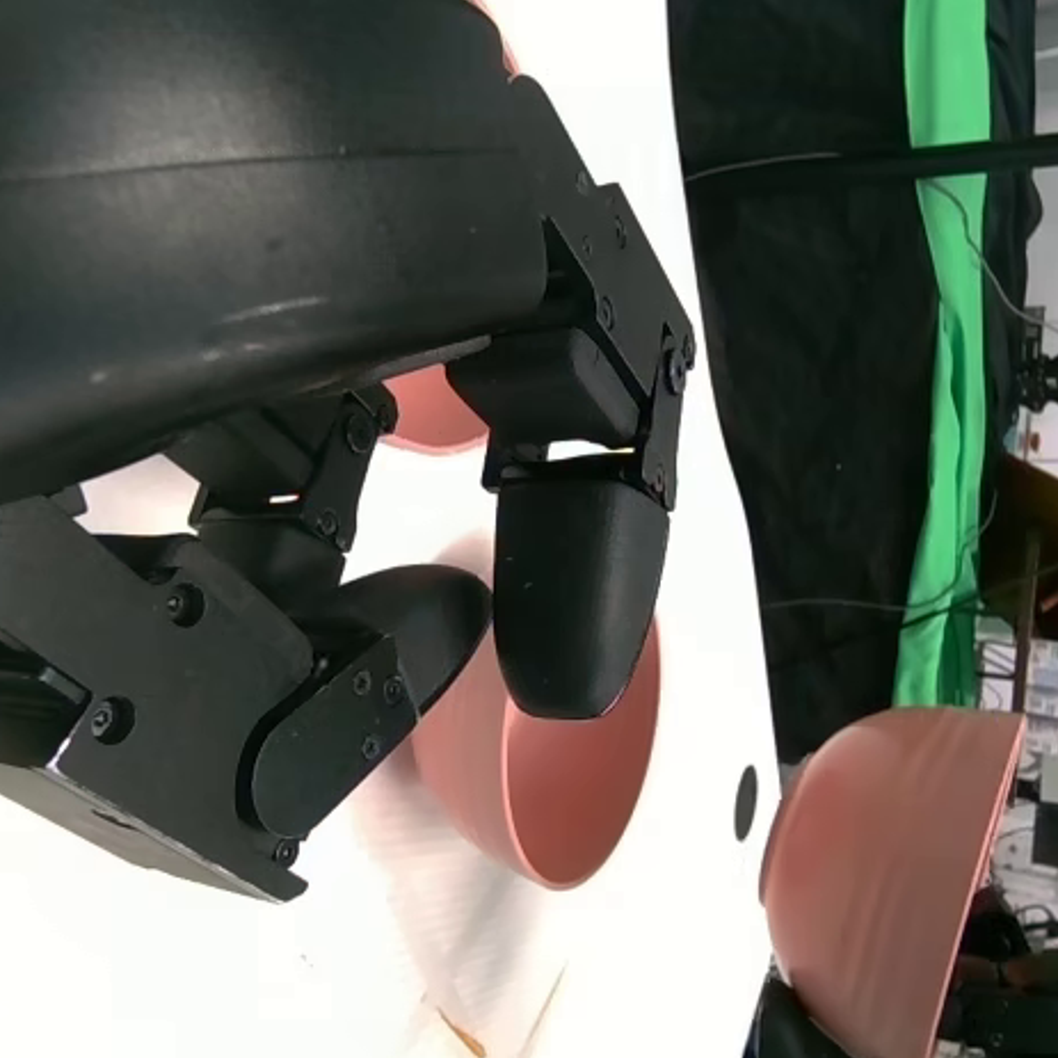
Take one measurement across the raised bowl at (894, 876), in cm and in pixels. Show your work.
Actual size ≈ 9.7 cm
Edge pixels: (828, 1034), (918, 708)
Size in pixels = √((918 − 828)² + (1034 − 708)²) = 338 px
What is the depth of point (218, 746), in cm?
8.8
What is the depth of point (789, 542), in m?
1.002
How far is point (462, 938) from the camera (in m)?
0.347
